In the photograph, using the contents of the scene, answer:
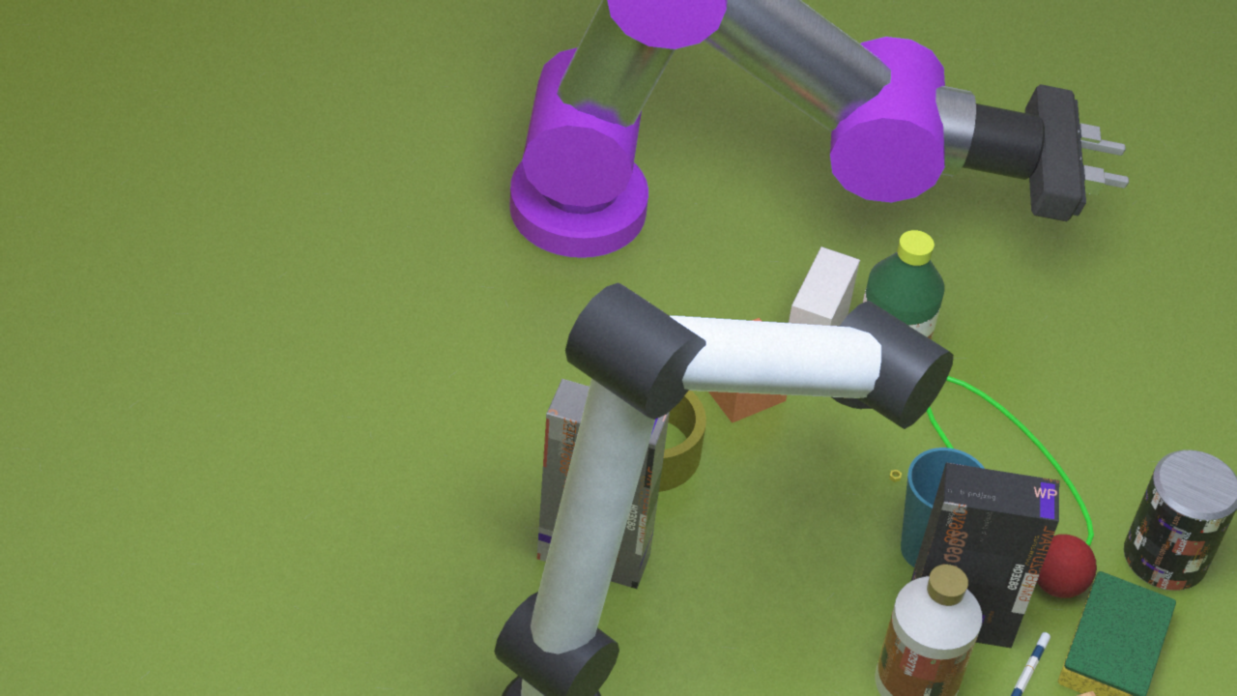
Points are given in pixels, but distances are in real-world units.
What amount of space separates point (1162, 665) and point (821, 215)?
1.891 ft

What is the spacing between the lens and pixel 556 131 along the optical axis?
6.293ft

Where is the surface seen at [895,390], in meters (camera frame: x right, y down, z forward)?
(0.192, 0.029, 1.452)

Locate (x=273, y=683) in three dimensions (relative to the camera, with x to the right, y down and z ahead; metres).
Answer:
(-0.278, 0.271, 1.689)

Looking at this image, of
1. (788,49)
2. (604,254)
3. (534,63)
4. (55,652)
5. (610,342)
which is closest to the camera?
(610,342)

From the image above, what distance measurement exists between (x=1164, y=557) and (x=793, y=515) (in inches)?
12.45

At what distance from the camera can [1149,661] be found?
1.724m

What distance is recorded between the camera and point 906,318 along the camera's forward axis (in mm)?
1850

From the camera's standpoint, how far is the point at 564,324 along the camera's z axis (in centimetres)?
196.8

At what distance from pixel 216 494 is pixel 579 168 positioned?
0.449 m

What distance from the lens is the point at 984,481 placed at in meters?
1.646

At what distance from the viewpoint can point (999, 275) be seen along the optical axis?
2.049 m

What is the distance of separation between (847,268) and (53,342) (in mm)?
728

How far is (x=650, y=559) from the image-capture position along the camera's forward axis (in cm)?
179.6

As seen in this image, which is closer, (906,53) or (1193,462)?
(1193,462)

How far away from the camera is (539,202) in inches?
79.67
